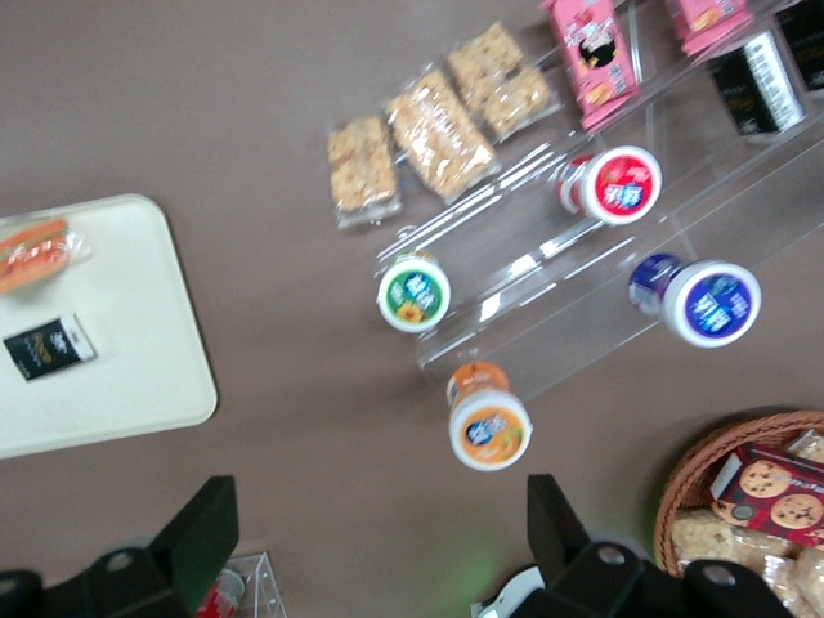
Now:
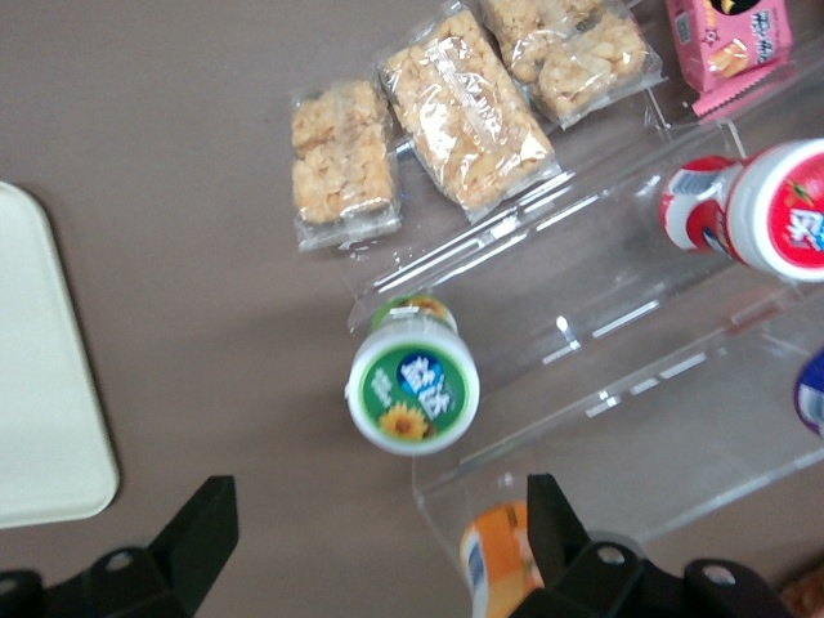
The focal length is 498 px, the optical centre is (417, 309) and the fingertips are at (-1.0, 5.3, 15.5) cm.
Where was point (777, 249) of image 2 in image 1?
[600, 206]
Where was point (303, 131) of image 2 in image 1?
[336, 152]
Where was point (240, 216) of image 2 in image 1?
[295, 210]
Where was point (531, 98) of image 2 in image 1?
[480, 123]
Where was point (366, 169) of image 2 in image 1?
[378, 174]
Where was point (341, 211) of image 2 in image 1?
[363, 203]
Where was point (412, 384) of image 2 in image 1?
[412, 291]
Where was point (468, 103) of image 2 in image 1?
[440, 129]
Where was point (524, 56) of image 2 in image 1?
[474, 97]
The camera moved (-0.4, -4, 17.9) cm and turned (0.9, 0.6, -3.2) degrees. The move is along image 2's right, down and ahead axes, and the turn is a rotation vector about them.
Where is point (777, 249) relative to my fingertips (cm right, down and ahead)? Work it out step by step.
In image 1: (600, 206)
Lens distortion: small
With the camera's turn undone = (600, 206) rotated by (-0.9, -0.6, 3.2) degrees = (599, 225)
Disparity in x = 599 - 777 = -178 px
Pixels from centre = 599 - 417 = 182 px
Depth = (focal length × move right - pixels from centre × move ahead) / disparity = (498 × (-0.4) - 182 × 17.9) / (-178) = (-199.2 - 3257.8) / (-178) = -3457 / (-178) = 19.4 cm
Right of the camera ≈ 14.2 cm
Down from the camera ≈ -2.4 cm
From the fingertips = (right, down, depth) - fingertips = (14.2, -2.4, 19.4) - (-1.0, 5.3, 15.5) = (15.2, -7.7, 3.9) cm
Between the fingers? no
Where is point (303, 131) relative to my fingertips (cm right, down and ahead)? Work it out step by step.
In image 1: (336, 152)
Lens distortion: small
With the camera's turn undone = (336, 152) rotated by (-0.9, -0.6, 3.2) degrees = (340, 156)
Disparity in x = 340 - 303 = 37 px
Pixels from centre = 340 - 417 = -77 px
Depth = (focal length × move right - pixels from centre × move ahead) / disparity = (498 × (-0.4) - (-77) × 17.9) / 37 = (-199.2 - (-1378.3)) / 37 = 1179.1 / 37 = 31.9 cm
Right of the camera = (x - centre x) × depth / focal length = (303 - 417) × 31.9 / 498 = -7.3 cm
Down from the camera = (y - centre y) × depth / focal length = (131 - 309) × 31.9 / 498 = -11.4 cm
From the fingertips = (right, down, depth) - fingertips = (-7.3, -11.4, 31.9) - (-1.0, 5.3, 15.5) = (-6.3, -16.7, 16.4) cm
Between the fingers? no
